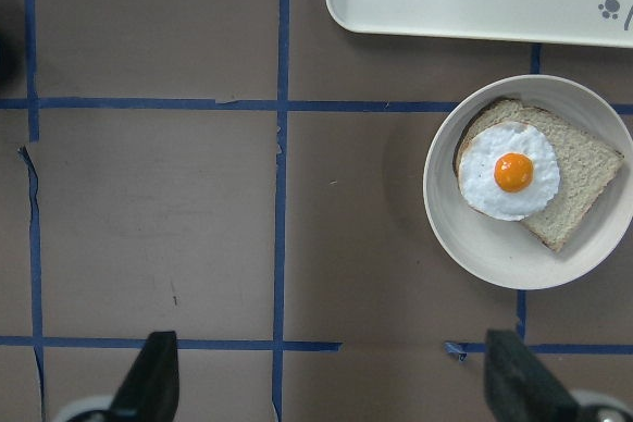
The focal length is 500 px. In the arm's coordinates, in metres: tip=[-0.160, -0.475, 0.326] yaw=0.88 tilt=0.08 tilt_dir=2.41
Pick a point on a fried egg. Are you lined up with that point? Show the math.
Fried egg: at (508, 165)
Spot straight below the gripper: (302, 210)
Error right in the picture ≈ 0.185 m
Error up in the picture ≈ 0.040 m
Picture right, in the arm's axes = (cos(yaw), sin(yaw)) = (cos(0.88), sin(0.88)) = (0.637, 0.771)
Picture up, in the arm's axes = (-sin(yaw), cos(yaw)) = (-0.771, 0.637)
Move = error right × picture right + error up × picture up = 0.185 × (0.637, 0.771) + 0.040 × (-0.771, 0.637) = (0.087, 0.168) m
Goal = tip + move = (-0.160, -0.475) + (0.087, 0.168) = (-0.073, -0.307) m
Length of the move = √(0.087² + 0.168²) = 0.189 m
Lined up (within 0.02 m)? 0.189 ≥ 0.02, so no
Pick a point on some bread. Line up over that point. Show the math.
Bread: at (587, 163)
Spot straight below the gripper: (302, 210)
Error right in the picture ≈ 0.263 m
Error up in the picture ≈ 0.040 m
Picture right, in the arm's axes = (cos(yaw), sin(yaw)) = (cos(0.88), sin(0.88)) = (0.637, 0.771)
Picture up, in the arm's axes = (-sin(yaw), cos(yaw)) = (-0.771, 0.637)
Move = error right × picture right + error up × picture up = 0.263 × (0.637, 0.771) + 0.040 × (-0.771, 0.637) = (0.137, 0.228) m
Goal = tip + move = (-0.160, -0.475) + (0.137, 0.228) = (-0.023, -0.247) m
Length of the move = √(0.137² + 0.228²) = 0.266 m
Already lined up (within 0.02 m)? 0.266 ≥ 0.02, so no
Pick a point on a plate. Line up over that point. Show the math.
Plate: at (500, 252)
Spot straight below the gripper: (302, 210)
Error right in the picture ≈ 0.191 m
Error up in the picture ≈ -0.046 m
Picture right, in the arm's axes = (cos(yaw), sin(yaw)) = (cos(0.88), sin(0.88)) = (0.637, 0.771)
Picture up, in the arm's axes = (-sin(yaw), cos(yaw)) = (-0.771, 0.637)
Move = error right × picture right + error up × picture up = 0.191 × (0.637, 0.771) + (-0.046) × (-0.771, 0.637) = (0.157, 0.118) m
Goal = tip + move = (-0.160, -0.475) + (0.157, 0.118) = (-0.003, -0.357) m
Length of the move = √(0.157² + 0.118²) = 0.196 m
Already lined up (within 0.02 m)? 0.196 ≥ 0.02, so no
